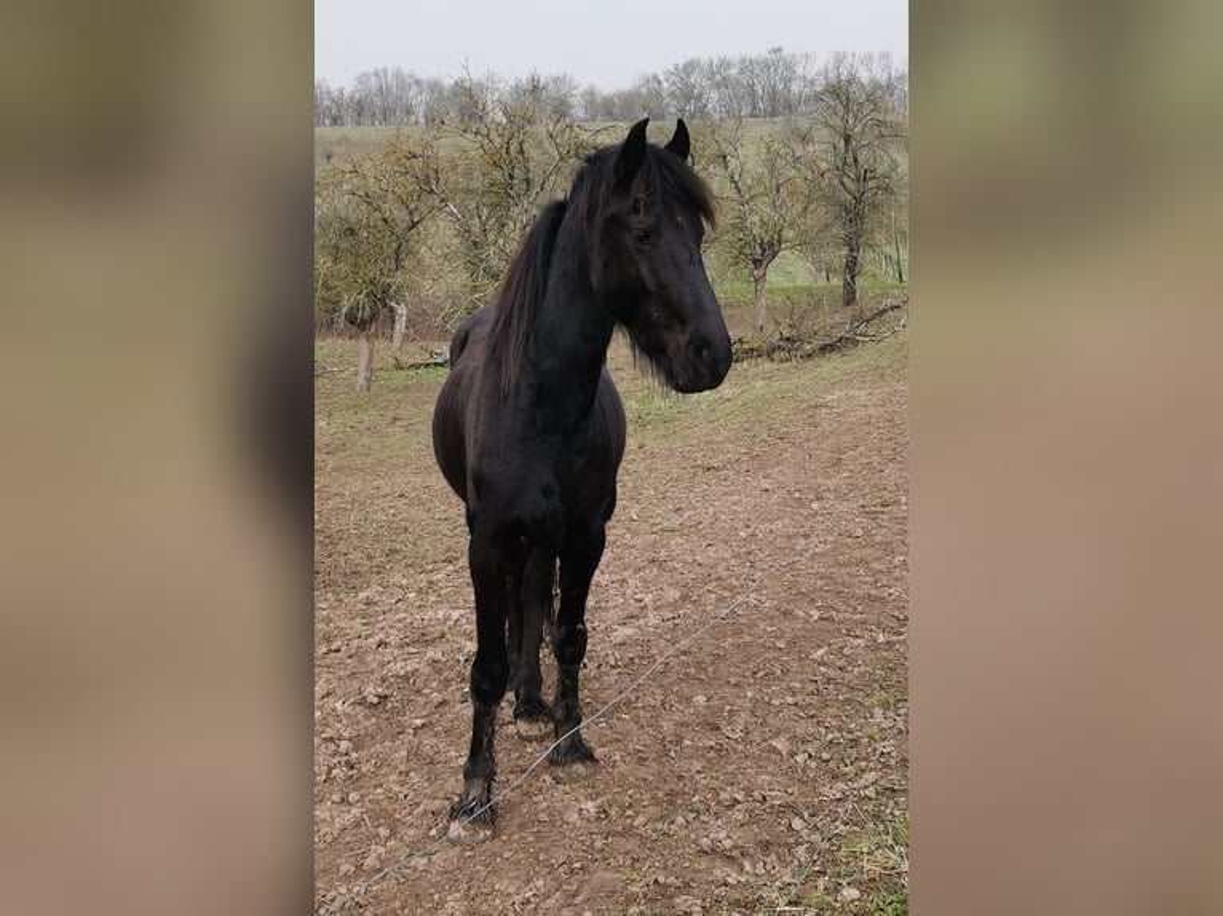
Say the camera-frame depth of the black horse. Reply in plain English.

I'd say 2.68m.

